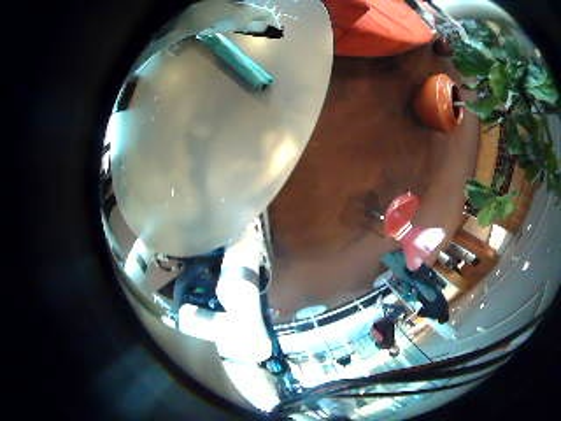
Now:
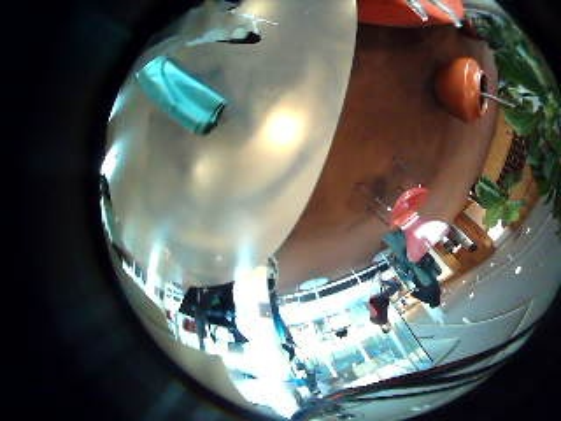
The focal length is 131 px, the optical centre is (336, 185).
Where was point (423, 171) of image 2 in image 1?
[412, 185]
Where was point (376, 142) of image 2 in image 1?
[364, 159]
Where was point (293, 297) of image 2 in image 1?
[289, 327]
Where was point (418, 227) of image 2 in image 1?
[414, 236]
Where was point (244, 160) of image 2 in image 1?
[272, 113]
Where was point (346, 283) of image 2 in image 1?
[346, 311]
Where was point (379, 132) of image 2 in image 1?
[366, 149]
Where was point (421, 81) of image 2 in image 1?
[400, 103]
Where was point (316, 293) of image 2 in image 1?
[314, 322]
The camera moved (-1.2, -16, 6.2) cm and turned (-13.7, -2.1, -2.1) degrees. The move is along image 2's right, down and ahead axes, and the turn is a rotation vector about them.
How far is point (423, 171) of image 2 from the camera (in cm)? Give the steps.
In image 1: (412, 185)
Lens distortion: too large to triangulate
Depth ≈ 155.9 cm
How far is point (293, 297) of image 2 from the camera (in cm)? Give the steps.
In image 1: (289, 327)
Lens distortion: too large to triangulate
Depth ≈ 228.3 cm
